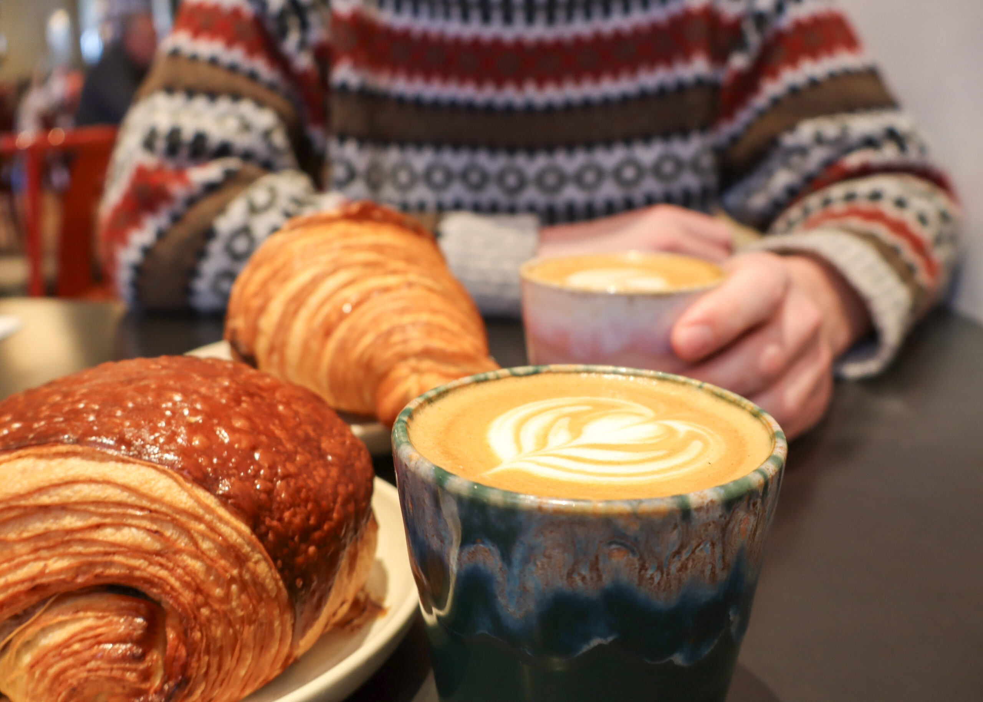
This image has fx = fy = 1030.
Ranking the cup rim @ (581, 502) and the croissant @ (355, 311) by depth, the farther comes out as the croissant.
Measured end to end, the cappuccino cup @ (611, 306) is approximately 8 centimeters.
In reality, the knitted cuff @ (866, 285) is 7 centimeters wide.
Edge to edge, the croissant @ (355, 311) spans 8 centimeters.
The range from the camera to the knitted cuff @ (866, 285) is 51 centimeters.
